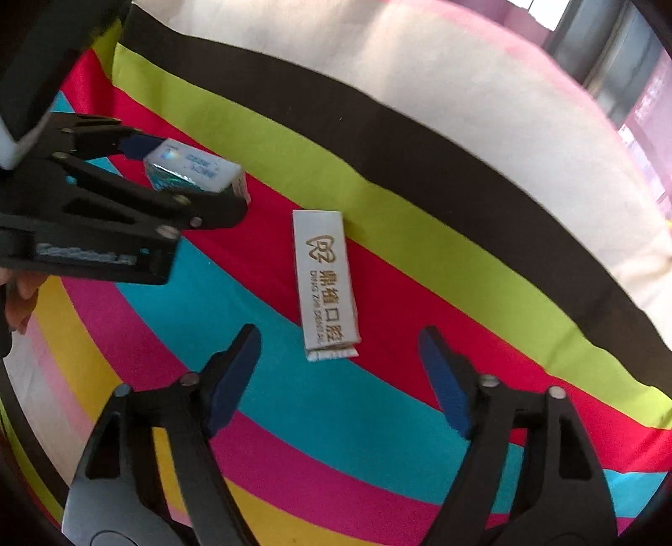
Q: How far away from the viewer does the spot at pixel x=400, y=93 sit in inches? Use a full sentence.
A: The spot at pixel x=400, y=93 appears at a camera distance of 4.7 inches.
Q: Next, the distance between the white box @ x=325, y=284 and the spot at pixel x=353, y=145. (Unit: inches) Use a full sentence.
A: The distance separating the white box @ x=325, y=284 and the spot at pixel x=353, y=145 is roughly 3.5 inches.
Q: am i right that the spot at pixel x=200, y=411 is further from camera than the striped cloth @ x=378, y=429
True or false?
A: false
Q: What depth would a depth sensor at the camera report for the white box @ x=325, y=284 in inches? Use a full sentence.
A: The distance between the camera and the white box @ x=325, y=284 comes out to 6.2 inches.
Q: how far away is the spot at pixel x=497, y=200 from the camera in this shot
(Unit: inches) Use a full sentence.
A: Looking through the camera, the spot at pixel x=497, y=200 is about 5.0 inches away.
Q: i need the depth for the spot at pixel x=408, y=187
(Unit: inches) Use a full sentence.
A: Looking through the camera, the spot at pixel x=408, y=187 is about 5.9 inches away.
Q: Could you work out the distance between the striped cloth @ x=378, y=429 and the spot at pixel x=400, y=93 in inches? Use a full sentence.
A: As the crow flies, the striped cloth @ x=378, y=429 to the spot at pixel x=400, y=93 is 8.0 inches.
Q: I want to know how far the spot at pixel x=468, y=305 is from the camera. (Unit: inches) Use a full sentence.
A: Looking through the camera, the spot at pixel x=468, y=305 is about 6.6 inches away.
